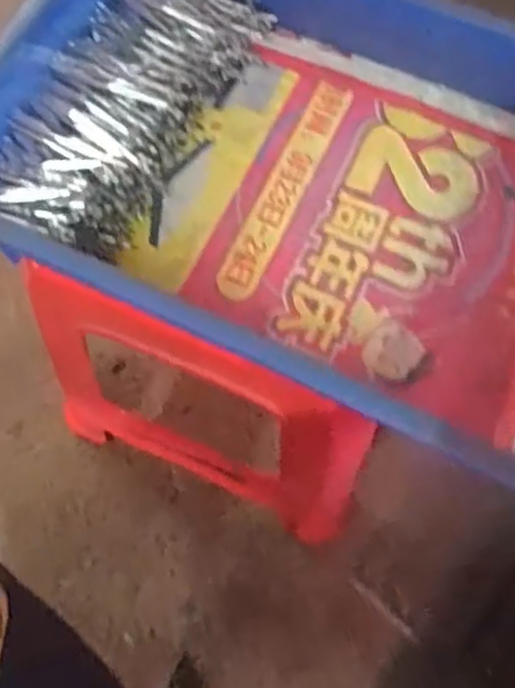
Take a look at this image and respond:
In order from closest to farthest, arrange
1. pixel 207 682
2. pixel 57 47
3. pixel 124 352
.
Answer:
pixel 57 47, pixel 207 682, pixel 124 352

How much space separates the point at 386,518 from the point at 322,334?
48.5 centimetres

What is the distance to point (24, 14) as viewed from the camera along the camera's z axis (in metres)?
0.483

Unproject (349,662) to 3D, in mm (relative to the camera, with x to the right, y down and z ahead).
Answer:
(102, 342, 877)

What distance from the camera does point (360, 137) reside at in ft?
1.726

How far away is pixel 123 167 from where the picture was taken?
463mm

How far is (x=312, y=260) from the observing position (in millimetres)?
498

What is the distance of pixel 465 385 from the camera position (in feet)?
1.563

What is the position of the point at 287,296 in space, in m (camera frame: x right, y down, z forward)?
(0.020, -0.035, 0.493)

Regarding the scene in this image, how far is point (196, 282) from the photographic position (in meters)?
0.497

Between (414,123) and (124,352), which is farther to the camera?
(124,352)

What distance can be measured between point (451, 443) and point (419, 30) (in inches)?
11.74

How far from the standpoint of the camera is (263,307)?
49.1cm

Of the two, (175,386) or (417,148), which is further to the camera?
(175,386)

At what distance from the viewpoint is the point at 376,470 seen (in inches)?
36.69

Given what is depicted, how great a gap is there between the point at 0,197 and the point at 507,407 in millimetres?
343

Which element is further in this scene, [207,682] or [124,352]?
[124,352]

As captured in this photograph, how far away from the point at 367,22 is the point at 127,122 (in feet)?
0.644

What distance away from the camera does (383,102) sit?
21.19 inches

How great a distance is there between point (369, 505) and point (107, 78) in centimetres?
61.4

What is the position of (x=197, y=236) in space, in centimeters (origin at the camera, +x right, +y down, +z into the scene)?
(-4.1, -7.6, 50.1)

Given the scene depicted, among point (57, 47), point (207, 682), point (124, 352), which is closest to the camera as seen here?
point (57, 47)

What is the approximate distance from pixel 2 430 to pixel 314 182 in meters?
0.622
